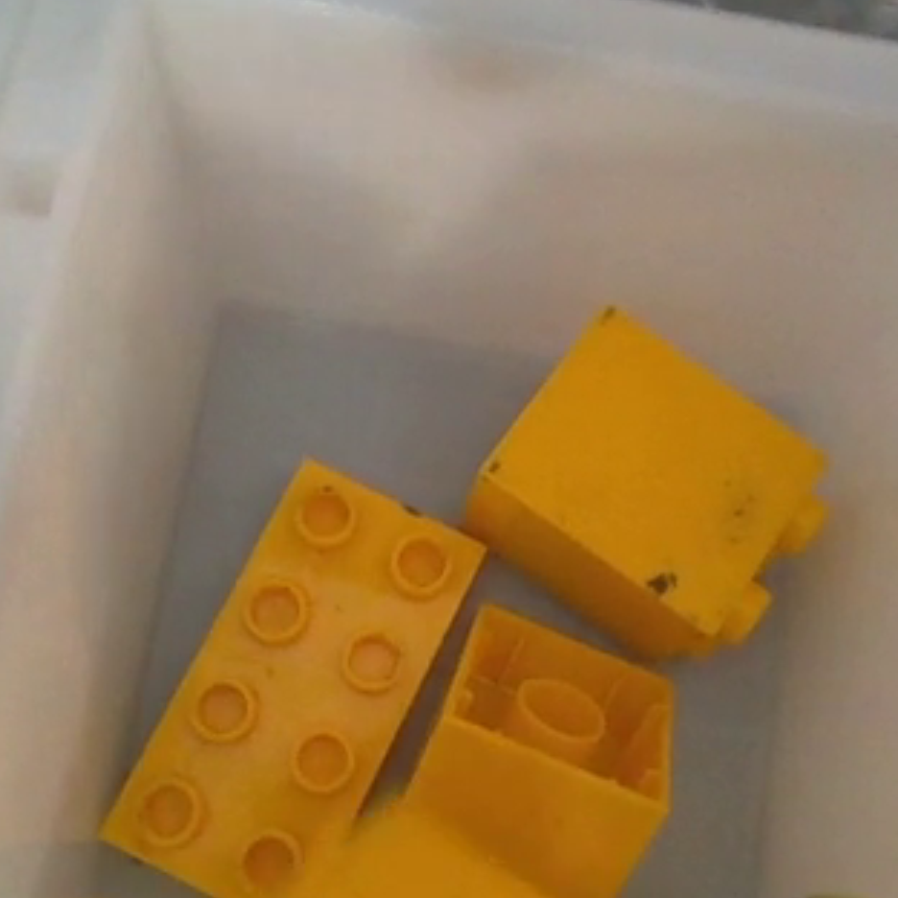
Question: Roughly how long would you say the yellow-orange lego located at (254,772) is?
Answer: 0.061 metres

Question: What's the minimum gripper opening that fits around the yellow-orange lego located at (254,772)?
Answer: 0.030 metres

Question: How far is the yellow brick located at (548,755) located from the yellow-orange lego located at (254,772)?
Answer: 0.043 metres

